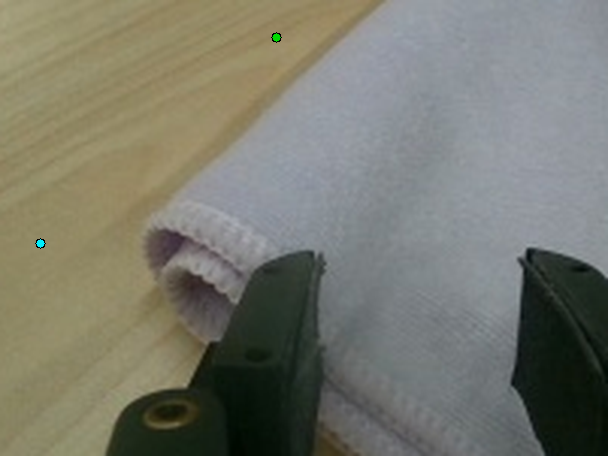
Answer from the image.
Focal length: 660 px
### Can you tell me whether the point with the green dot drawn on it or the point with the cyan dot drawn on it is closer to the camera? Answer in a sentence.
Pretty sure it's the point with the cyan dot drawn on it.

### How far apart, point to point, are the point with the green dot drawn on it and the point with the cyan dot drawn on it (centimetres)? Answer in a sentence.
I get 8 cm.

